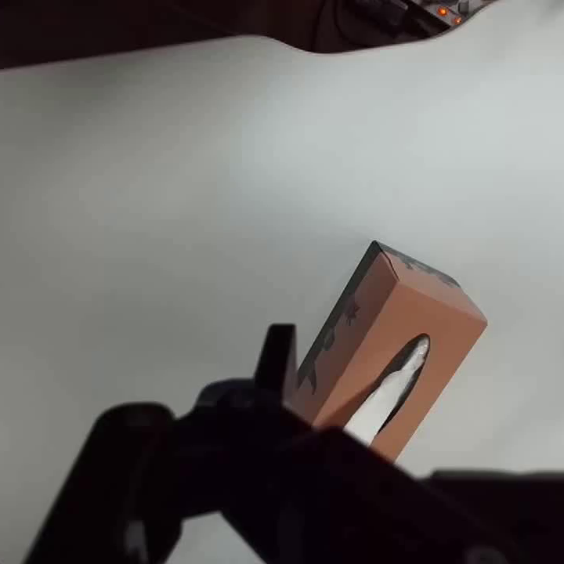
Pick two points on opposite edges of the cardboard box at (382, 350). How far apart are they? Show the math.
Real span ≈ 15.7 cm
Edge pixels: (328, 318), (443, 387)
Span in the image = √((443 − 328)² + (387 − 318)²) = 134 px
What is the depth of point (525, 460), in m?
0.870
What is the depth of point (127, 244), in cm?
63.1
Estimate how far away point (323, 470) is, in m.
0.088
